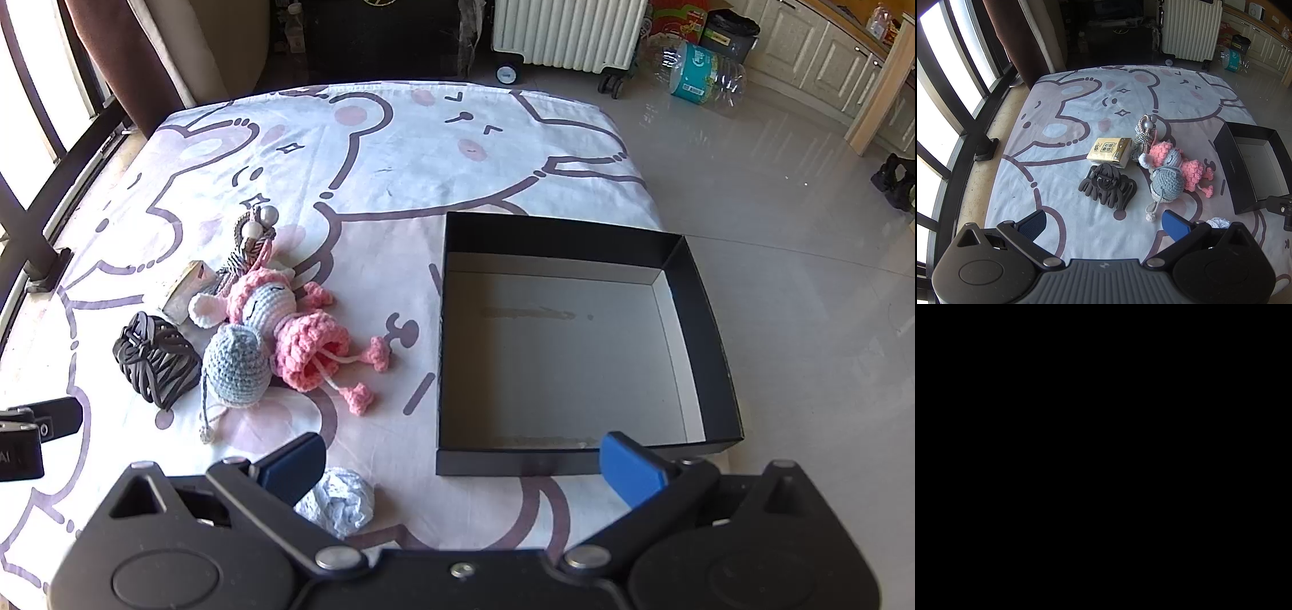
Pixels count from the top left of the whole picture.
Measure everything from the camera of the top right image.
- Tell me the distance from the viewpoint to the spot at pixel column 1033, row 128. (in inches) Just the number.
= 16.2
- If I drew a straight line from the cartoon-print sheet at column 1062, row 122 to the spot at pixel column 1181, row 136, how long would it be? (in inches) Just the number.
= 11.1
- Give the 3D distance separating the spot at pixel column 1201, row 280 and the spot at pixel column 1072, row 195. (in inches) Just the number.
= 11.0
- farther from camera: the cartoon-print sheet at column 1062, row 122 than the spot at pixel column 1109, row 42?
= Nope
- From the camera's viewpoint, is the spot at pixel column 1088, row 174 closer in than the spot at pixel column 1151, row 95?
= Yep
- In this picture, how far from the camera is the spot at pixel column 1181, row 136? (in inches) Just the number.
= 13.9
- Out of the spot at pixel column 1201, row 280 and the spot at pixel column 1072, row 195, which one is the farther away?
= spot at pixel column 1072, row 195
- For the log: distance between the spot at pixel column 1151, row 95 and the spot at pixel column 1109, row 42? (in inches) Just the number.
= 20.7
